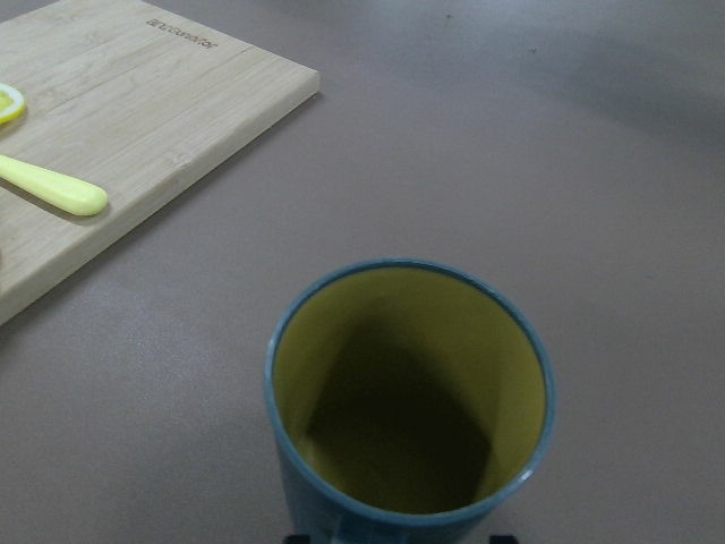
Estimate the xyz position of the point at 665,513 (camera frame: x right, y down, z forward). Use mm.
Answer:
(128, 101, 221)

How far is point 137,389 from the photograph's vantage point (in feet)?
0.784

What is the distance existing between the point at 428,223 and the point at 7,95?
0.924 feet

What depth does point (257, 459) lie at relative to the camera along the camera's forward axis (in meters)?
0.223

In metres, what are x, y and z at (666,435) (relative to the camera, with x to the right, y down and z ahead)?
(0.141, 0.075, 0.245)

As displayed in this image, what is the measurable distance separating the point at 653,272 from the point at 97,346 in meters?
0.308

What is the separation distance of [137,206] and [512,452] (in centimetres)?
23.6

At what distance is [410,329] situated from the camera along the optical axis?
0.639 ft

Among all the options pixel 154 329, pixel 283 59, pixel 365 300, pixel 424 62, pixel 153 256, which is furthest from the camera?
pixel 424 62

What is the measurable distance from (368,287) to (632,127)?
0.343 m

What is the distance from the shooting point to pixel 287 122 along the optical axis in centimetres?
38.4

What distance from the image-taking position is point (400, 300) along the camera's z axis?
184mm

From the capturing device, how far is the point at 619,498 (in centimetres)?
22.4

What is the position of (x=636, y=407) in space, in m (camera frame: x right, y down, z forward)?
(0.132, 0.064, 0.254)

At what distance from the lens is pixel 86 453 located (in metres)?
0.218

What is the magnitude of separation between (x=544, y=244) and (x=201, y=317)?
20.5cm

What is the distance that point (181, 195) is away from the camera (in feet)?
1.064

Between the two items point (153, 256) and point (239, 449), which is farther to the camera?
point (153, 256)

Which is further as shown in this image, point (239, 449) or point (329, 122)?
point (329, 122)

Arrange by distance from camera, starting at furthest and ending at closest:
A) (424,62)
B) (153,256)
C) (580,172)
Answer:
(424,62)
(580,172)
(153,256)

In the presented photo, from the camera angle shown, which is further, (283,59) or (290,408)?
(283,59)

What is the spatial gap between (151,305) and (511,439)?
188 millimetres

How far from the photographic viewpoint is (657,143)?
0.406 meters
